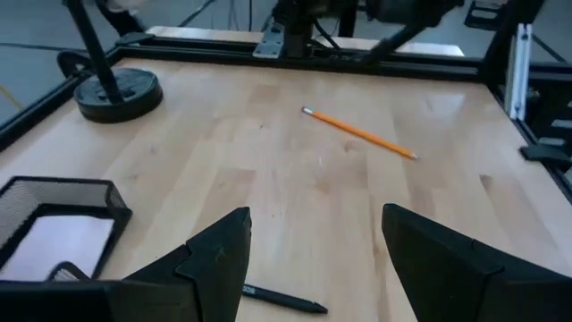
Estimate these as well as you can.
In the direction the gripper is pointing, how far off is the orange pencil located at 358,131? 31.6 centimeters
Tell me whether the orange pencil located at 358,131 is left or right of the end effector. Right
